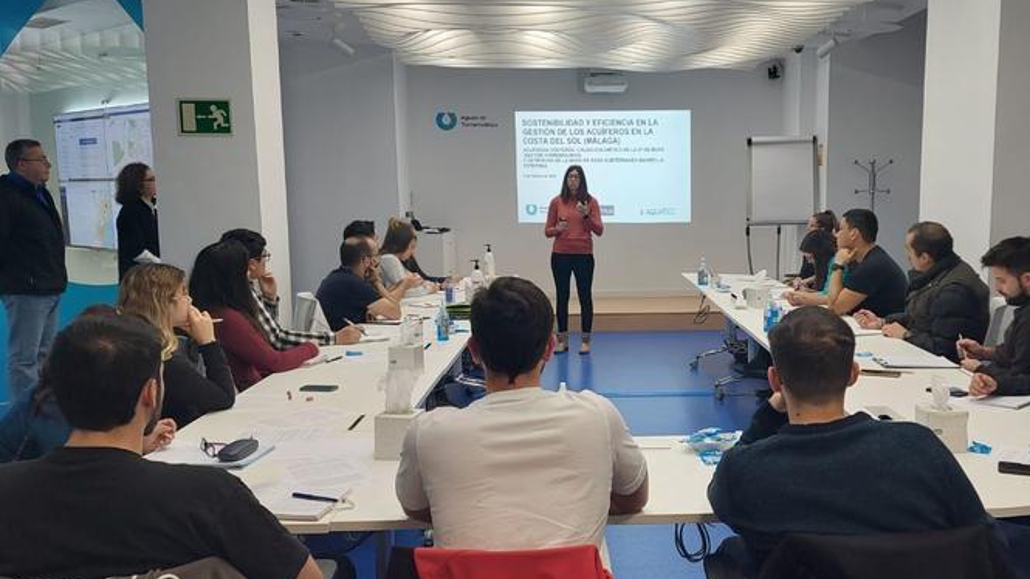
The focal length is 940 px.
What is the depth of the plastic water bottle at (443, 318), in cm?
497.7
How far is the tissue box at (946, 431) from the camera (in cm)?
275.0
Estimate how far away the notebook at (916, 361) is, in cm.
411.7
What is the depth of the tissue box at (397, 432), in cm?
271.1
